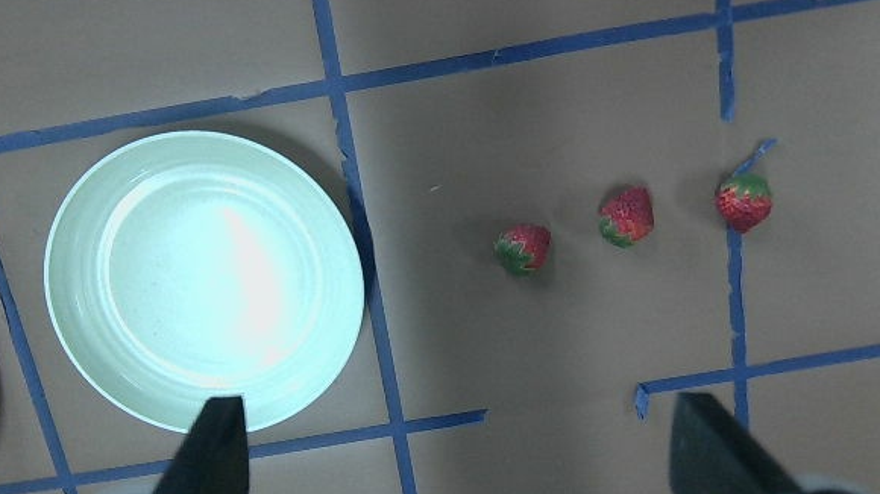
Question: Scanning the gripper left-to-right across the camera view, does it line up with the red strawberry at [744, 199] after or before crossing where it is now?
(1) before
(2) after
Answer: (2) after

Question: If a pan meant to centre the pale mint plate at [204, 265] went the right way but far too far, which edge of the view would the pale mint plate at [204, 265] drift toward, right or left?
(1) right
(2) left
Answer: (1) right

